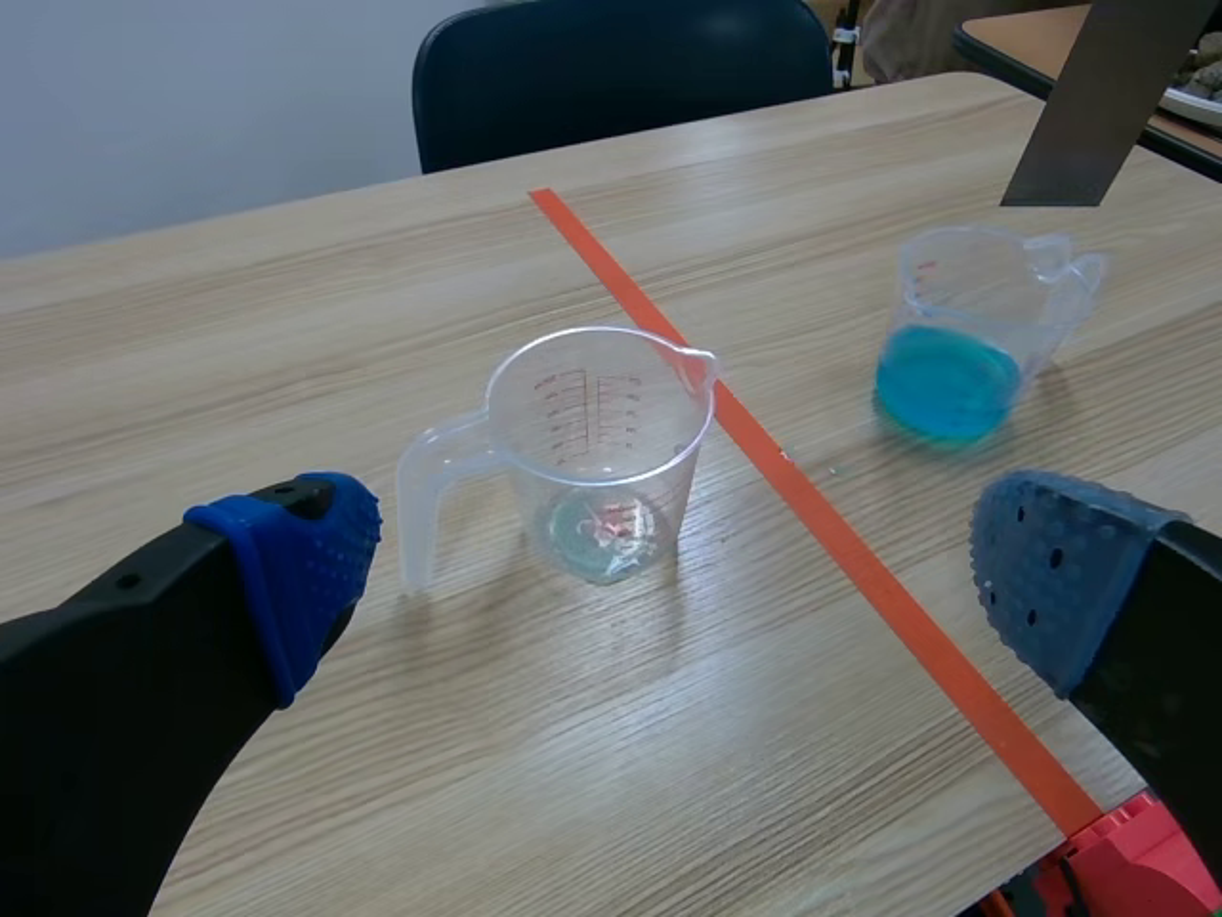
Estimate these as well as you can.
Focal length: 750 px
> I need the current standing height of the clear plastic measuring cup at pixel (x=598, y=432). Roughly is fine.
approximately 9 centimetres
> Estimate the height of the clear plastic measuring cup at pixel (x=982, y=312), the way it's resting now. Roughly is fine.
approximately 9 centimetres
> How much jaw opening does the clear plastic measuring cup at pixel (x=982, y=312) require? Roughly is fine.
approximately 8 centimetres
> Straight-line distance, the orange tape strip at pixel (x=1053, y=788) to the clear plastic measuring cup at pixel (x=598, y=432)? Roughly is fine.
approximately 24 centimetres
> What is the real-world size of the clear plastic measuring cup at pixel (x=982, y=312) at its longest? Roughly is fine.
approximately 11 centimetres
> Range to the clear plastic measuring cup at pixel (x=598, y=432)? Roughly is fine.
approximately 37 centimetres
